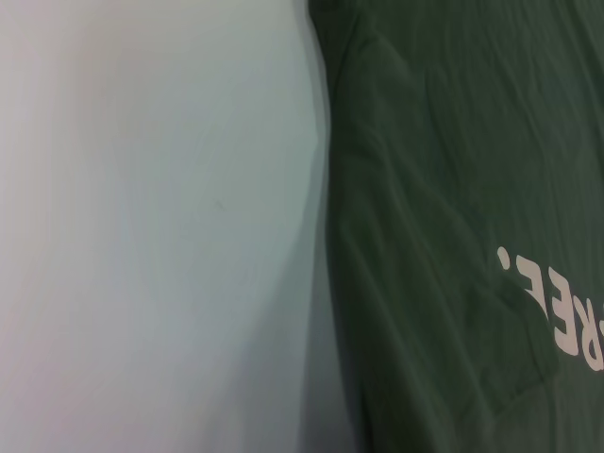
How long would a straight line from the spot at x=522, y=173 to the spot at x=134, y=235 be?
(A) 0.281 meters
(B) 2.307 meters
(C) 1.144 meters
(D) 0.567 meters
(A) 0.281 meters
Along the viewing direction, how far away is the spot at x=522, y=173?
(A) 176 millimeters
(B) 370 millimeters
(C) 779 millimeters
(B) 370 millimeters
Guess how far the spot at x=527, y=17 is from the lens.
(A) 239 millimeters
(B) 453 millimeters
(B) 453 millimeters
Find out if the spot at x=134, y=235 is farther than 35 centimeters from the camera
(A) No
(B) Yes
(A) No
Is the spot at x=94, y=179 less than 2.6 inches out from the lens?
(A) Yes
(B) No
(B) No
